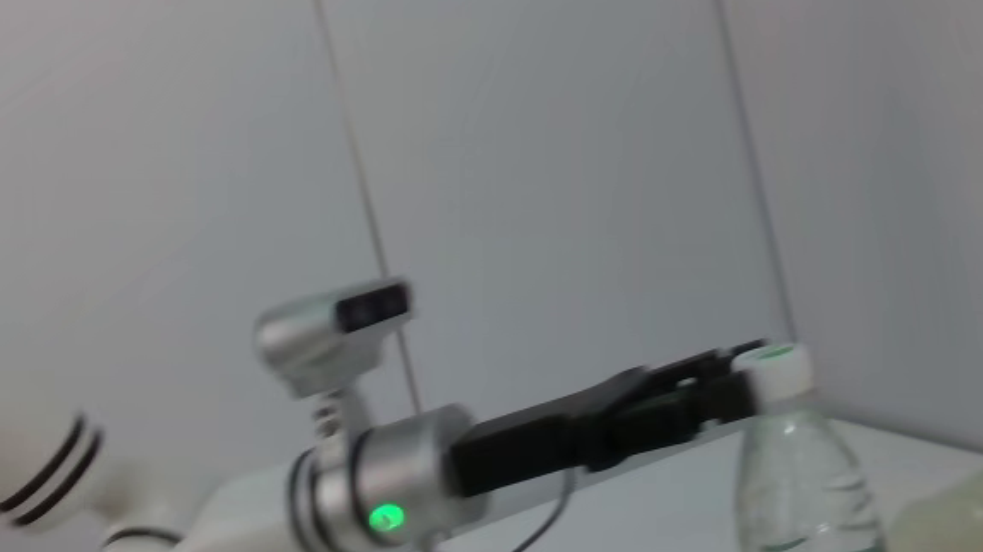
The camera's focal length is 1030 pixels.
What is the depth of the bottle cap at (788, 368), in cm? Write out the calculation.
True size ≈ 2.7 cm
Edges: (750, 381), (811, 362)
Size in pixels = √((811 − 750)² + (381 − 362)²) = 64 px
Depth = focal length × true size ÷ size in pixels = 1030 × 2.7 ÷ 64 = 43.5 cm
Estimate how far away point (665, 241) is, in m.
0.944
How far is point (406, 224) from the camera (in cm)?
86.3
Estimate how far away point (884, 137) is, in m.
0.785
